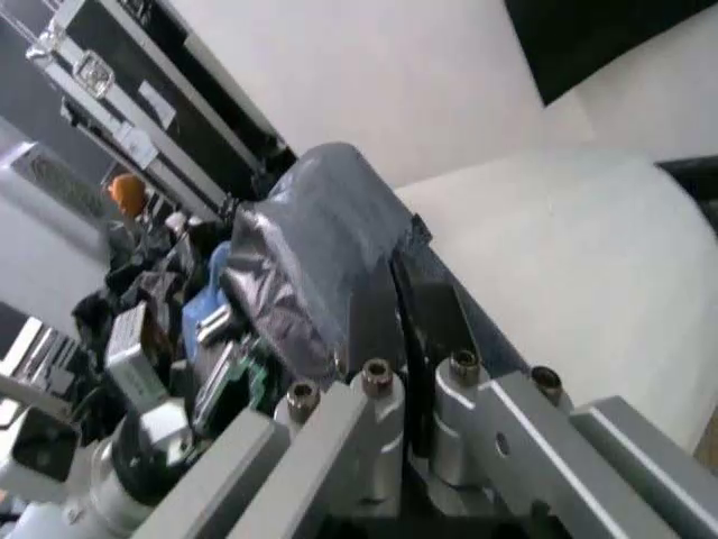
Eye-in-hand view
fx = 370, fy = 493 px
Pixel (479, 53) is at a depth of 0.480 m.
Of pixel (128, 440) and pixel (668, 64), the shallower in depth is pixel (128, 440).
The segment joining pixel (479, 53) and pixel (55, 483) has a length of 0.562 m.
